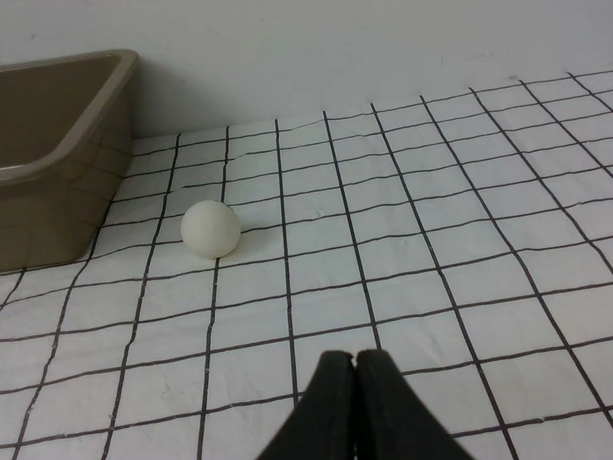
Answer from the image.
The box has a depth from the camera of 389mm.
The image puts the plain ball at a depth of 396mm.
Width-wise, the plain ball comes in at 42mm.
